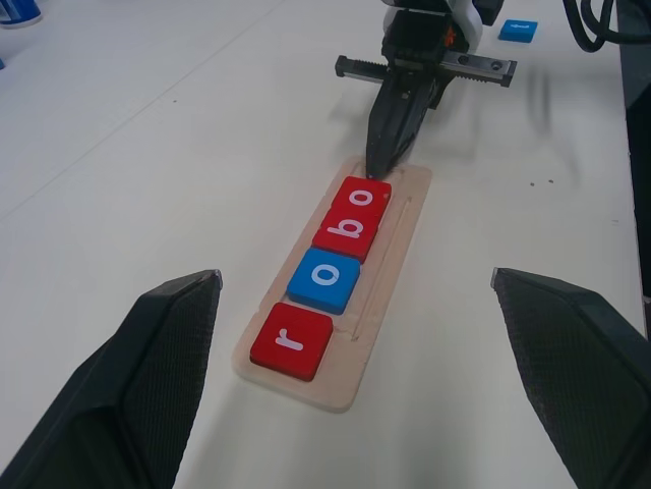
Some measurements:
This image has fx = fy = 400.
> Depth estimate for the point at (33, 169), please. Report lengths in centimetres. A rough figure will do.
31 cm
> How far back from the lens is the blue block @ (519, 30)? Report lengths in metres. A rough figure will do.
0.39 m
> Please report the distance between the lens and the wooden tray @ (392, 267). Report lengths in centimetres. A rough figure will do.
21 cm
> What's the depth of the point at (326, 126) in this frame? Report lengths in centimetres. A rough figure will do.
31 cm
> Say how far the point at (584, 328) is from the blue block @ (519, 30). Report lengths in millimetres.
414 mm
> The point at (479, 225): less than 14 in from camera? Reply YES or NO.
YES
